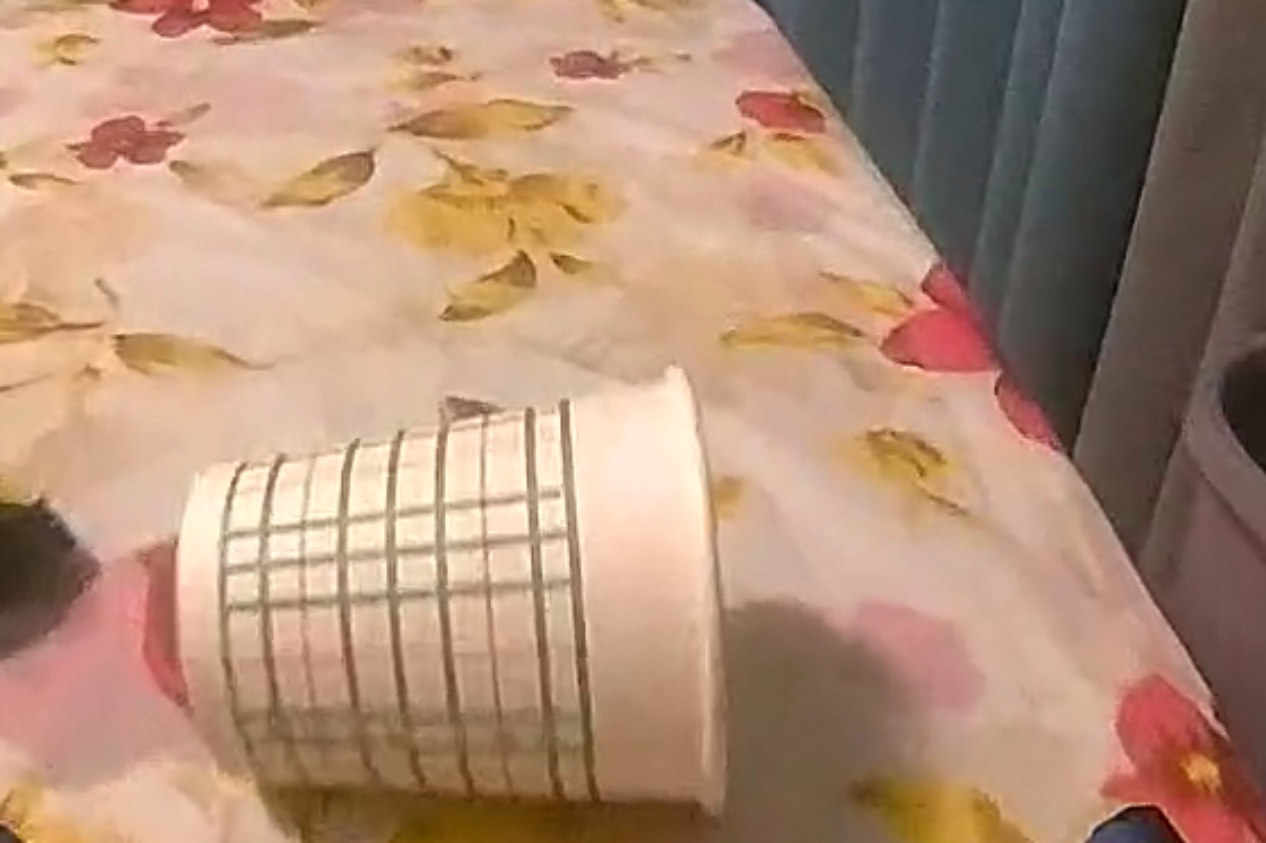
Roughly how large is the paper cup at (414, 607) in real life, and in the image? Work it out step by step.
Actual span ≈ 7.9 cm
Edges: (171, 617), (720, 595)
Span in pixels = sqrt((720 - 171)^2 + (617 - 595)^2) = 549 px
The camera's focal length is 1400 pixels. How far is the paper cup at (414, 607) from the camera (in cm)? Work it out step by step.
Depth = focal length * actual span / span in pixels = 1400 * 7.9 / 549 = 20.1 cm
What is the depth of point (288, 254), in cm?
37.3
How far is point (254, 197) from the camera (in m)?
0.400
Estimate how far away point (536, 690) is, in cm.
19.4
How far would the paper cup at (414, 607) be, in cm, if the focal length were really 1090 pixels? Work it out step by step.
Depth = focal length * actual span / span in pixels = 1090 * 7.9 / 549 = 15.7 cm
